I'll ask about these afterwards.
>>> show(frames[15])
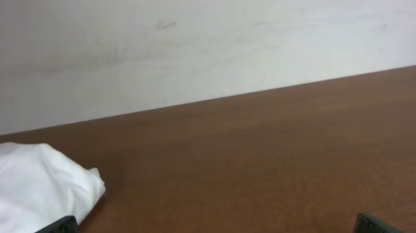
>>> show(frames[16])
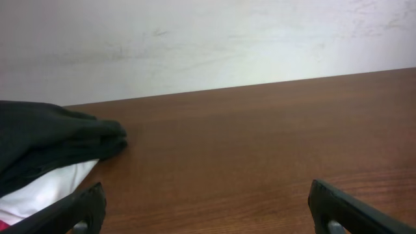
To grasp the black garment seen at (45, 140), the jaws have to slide left.
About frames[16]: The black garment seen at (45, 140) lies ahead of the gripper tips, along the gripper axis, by 16 cm.
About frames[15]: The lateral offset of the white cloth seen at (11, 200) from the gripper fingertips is 22 cm left.
